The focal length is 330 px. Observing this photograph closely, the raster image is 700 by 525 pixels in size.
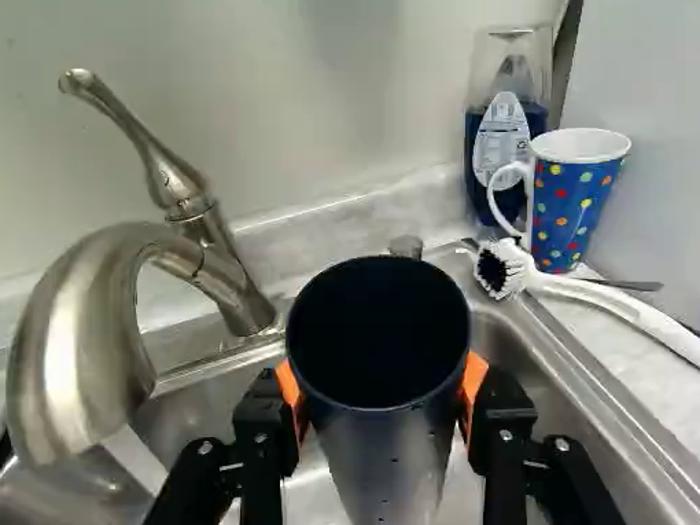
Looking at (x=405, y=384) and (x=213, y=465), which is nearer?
(x=213, y=465)

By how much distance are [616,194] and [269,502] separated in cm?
40.4

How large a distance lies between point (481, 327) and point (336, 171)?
0.258m

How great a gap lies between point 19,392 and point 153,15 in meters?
0.327

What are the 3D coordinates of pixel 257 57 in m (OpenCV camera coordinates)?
(-0.088, -0.199, 0.347)

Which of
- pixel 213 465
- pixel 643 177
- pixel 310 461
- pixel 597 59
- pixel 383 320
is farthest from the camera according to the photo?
pixel 310 461

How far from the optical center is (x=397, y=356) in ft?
0.502

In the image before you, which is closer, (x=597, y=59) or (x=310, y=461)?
(x=597, y=59)

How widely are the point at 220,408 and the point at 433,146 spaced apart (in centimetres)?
41.2

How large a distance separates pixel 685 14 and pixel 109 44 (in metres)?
0.473

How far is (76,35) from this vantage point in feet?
1.023

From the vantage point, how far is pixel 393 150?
16.75 inches

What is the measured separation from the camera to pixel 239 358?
362 mm

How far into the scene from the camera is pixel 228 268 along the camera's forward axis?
0.310 m

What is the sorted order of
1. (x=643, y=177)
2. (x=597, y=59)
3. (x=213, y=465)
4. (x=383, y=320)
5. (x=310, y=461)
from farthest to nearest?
(x=310, y=461) > (x=597, y=59) > (x=643, y=177) > (x=383, y=320) > (x=213, y=465)

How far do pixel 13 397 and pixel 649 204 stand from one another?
0.453 metres

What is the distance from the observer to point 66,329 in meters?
0.134

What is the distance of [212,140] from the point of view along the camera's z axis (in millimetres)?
379

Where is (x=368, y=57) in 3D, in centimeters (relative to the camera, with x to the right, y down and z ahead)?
(2.1, -21.6, 36.6)

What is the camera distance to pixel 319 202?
1.407ft

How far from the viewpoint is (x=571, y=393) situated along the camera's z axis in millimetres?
256

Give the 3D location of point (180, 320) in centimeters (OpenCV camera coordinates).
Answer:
(-21.5, 7.6, 43.5)
